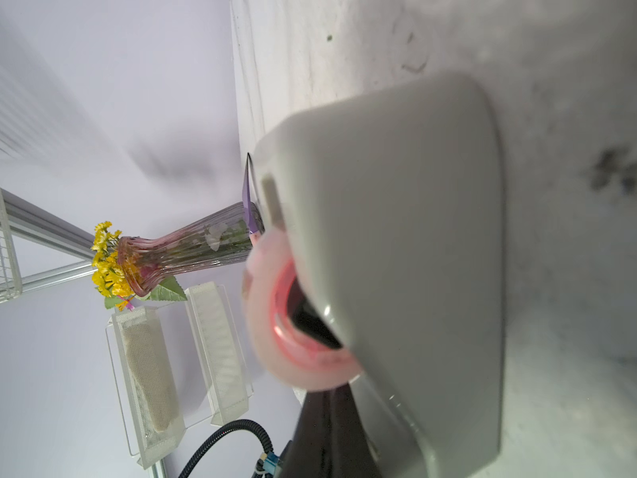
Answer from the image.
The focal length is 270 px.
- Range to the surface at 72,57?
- Its depth is about 11.5 in.
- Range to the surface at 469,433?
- Its depth is about 3.2 in.
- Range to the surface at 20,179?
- Its depth is about 16.6 in.
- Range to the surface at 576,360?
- Its depth is about 2.3 in.
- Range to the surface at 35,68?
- Its depth is about 11.5 in.
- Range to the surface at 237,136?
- Its depth is about 19.7 in.
